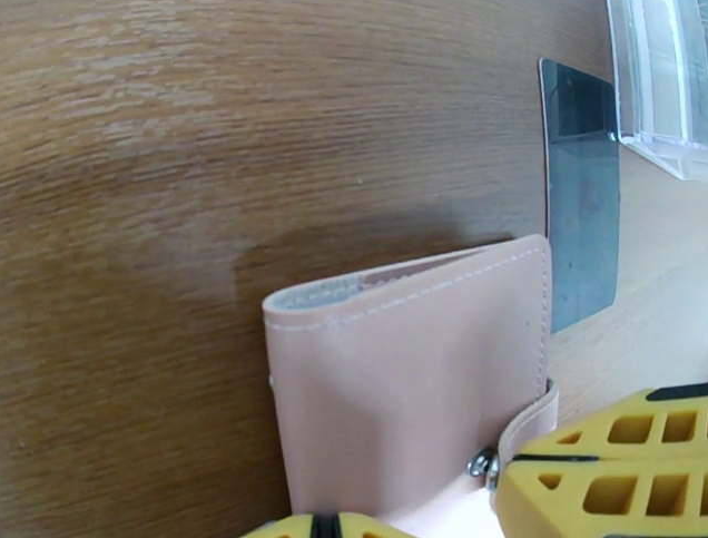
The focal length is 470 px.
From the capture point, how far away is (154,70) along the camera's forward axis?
6.6 cm

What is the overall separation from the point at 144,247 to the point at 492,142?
84mm

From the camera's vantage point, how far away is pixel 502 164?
113 mm

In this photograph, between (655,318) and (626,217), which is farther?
(655,318)

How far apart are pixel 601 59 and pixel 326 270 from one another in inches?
5.21

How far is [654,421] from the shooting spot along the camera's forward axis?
0.264 feet

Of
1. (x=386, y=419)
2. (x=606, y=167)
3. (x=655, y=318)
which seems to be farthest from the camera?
(x=655, y=318)

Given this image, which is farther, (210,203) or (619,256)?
(619,256)

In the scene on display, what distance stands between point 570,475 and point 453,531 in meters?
0.041

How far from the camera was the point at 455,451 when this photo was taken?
95mm

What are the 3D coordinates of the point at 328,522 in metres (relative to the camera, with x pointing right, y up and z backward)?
(-0.004, -0.049, -0.082)

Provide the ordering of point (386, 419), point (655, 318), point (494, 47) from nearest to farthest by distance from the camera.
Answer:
1. point (386, 419)
2. point (494, 47)
3. point (655, 318)

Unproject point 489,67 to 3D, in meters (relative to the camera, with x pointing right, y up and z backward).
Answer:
(0.034, 0.051, -0.106)

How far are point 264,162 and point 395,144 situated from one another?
0.029 metres

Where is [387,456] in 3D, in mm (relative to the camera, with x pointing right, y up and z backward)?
(7, -35, -84)

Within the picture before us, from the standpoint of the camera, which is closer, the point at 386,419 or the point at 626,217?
the point at 386,419

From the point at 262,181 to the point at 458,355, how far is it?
0.050m

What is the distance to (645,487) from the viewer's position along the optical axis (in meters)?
0.063

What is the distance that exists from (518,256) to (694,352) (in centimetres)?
28.2

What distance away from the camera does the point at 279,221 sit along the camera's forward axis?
83 millimetres

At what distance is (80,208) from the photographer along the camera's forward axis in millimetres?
64

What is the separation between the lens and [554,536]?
63mm

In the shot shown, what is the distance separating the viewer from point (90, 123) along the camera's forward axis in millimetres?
62
